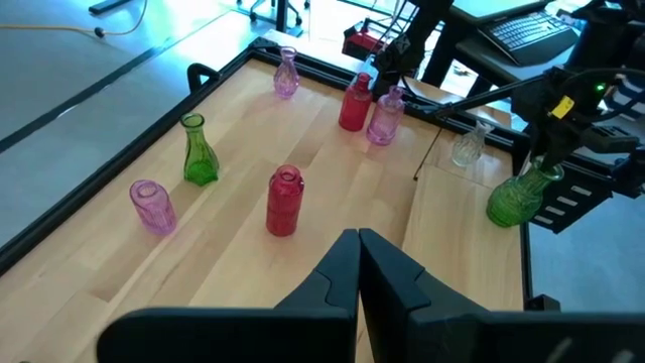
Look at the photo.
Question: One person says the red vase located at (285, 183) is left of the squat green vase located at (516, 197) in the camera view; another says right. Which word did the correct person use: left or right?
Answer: left

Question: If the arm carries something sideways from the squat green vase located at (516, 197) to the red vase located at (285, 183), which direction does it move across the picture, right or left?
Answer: left

